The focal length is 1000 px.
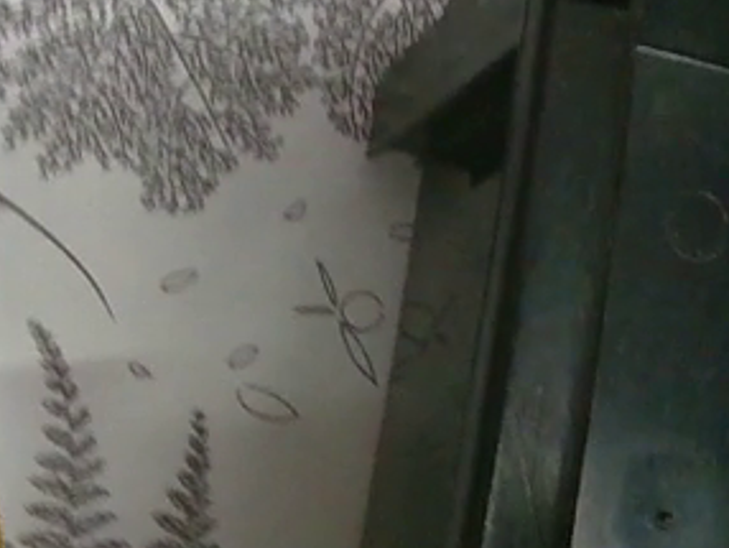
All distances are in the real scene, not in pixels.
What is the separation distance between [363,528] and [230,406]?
28 mm

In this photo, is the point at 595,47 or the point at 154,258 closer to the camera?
the point at 595,47

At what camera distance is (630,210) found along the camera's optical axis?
167mm

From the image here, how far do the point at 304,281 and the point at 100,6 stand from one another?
55 mm

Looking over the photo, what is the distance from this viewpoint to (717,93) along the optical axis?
172 millimetres

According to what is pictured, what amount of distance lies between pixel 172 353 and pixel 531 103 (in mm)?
86

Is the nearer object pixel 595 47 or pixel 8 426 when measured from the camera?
pixel 595 47

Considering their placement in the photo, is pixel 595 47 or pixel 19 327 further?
pixel 19 327

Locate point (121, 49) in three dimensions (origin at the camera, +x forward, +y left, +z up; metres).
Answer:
(0.156, 0.039, 0.036)

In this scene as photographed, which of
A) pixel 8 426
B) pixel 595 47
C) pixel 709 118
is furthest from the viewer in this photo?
pixel 709 118

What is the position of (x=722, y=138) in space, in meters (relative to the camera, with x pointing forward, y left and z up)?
(0.172, -0.063, 0.024)

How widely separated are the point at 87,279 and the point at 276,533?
49 millimetres

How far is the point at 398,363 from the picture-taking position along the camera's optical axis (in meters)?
0.158

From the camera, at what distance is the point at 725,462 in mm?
169

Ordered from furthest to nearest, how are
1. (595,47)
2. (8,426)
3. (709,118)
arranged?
(709,118) > (8,426) > (595,47)

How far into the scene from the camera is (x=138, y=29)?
157 millimetres

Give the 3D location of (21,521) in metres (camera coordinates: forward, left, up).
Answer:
(0.151, 0.051, -0.036)

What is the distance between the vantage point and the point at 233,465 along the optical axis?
15.7 cm

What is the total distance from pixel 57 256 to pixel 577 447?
0.309 feet

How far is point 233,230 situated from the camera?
0.159 meters

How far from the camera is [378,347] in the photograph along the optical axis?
16.3 centimetres

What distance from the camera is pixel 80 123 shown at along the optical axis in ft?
0.507
